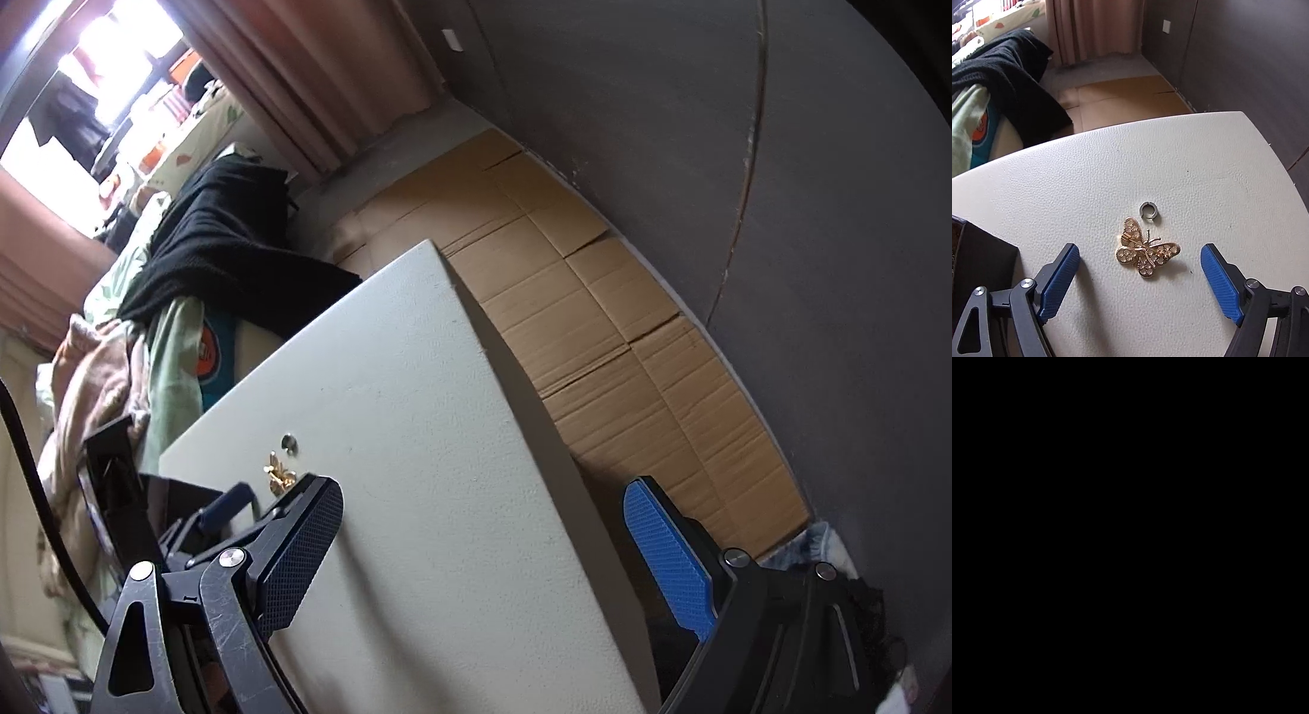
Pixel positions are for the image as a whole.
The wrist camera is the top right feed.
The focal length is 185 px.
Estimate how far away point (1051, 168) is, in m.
0.144
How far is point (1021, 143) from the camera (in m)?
0.558
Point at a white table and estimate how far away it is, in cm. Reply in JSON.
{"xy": [1107, 173], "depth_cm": 14.4}
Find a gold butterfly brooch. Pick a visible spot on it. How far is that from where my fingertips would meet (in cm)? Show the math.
Where the fingertips would meet: at (1138, 243), depth ≈ 13.1 cm
Gold butterfly brooch: at (1147, 250), depth ≈ 11.4 cm
Forward = object depth - fingertip depth = 11.4 - 13.1 = -1.7 cm
Right of the fingertips ≈ 0.5 cm
Down from the fingertips ≈ 0.0 cm
Straight-line distance = √(forward² + right² + down²) = √((-1.7)² + 0.5² + 0.0²) = 1.8 cm
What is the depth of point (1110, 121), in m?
0.792
